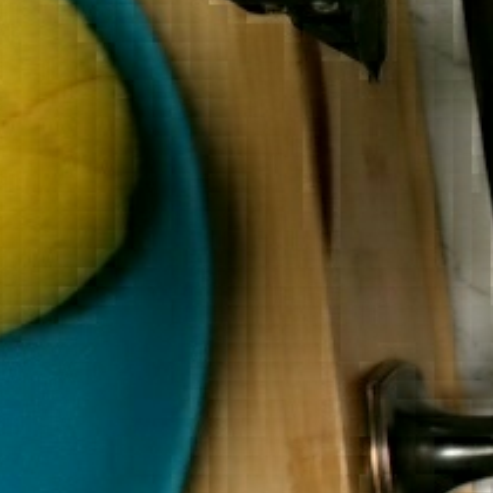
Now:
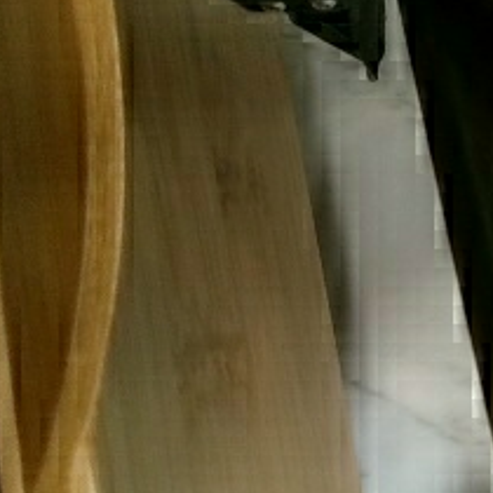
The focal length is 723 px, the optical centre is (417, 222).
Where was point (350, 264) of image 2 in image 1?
[469, 207]
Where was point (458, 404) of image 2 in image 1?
out of view
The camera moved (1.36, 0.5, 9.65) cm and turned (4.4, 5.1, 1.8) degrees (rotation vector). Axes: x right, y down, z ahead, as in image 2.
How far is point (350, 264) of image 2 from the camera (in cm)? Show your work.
In image 1: (469, 207)
Lens distortion: small
Corrected for the turn = (469, 207) rotated by (-4.4, -5.1, -1.8) degrees = (405, 262)
Disparity in x = 405 − 350 = 55 px
Pixels from centre = 405 − 417 = -12 px
Depth = (focal length × move right − pixels from centre × move ahead) ÷ disparity = (723 × 1.36 − (-12) × 9.65) ÷ 55 = (983.28 − (-115.8)) ÷ 55 = 1099.08 ÷ 55 = 20.0 cm
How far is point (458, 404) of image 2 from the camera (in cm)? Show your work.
In image 1: out of view, so can't triangulate
Depth by eye ≈ 19.0 cm
